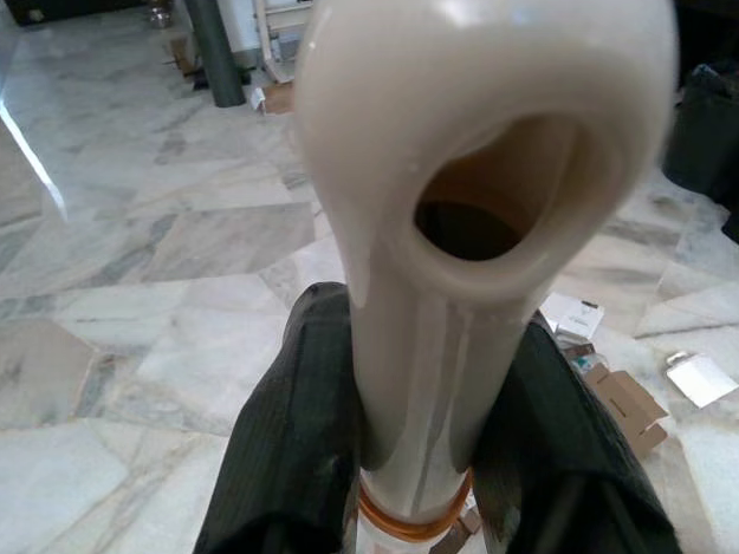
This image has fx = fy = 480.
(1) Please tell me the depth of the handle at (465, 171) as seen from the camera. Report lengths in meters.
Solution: 0.08 meters
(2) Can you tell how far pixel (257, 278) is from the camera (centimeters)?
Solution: 118 centimeters
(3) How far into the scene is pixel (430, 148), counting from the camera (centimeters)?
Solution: 7 centimeters
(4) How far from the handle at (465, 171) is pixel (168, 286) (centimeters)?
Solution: 120 centimeters
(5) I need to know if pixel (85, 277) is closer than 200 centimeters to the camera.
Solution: yes
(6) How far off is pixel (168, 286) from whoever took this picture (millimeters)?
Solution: 1174 millimeters
